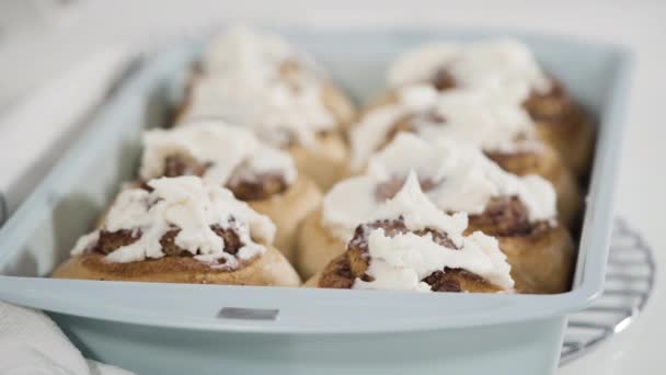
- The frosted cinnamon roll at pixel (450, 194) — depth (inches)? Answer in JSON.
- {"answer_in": 19.1}
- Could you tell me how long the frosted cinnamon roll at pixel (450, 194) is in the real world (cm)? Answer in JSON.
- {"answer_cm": 8.8}
